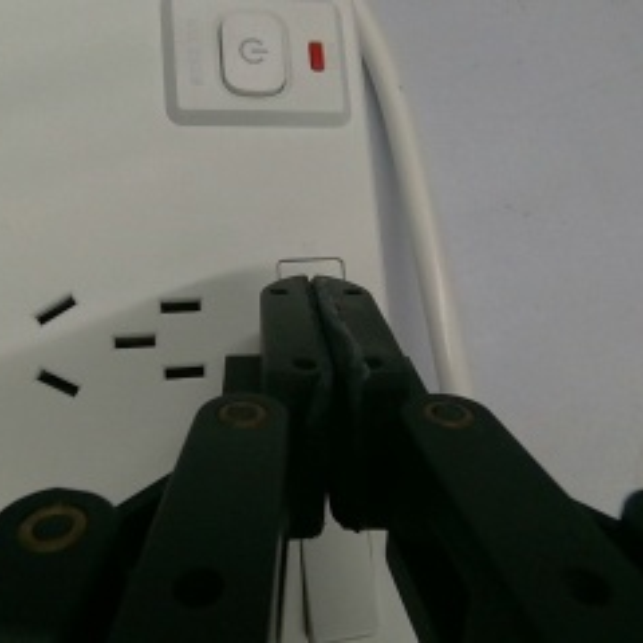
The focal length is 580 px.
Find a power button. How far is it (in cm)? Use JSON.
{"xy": [253, 44], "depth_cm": 12.1}
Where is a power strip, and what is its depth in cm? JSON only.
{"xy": [162, 167], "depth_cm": 11.6}
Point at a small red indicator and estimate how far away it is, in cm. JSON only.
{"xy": [314, 46], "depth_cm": 12.4}
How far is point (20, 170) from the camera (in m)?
0.111
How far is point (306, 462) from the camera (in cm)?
7.9
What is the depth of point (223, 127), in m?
0.119
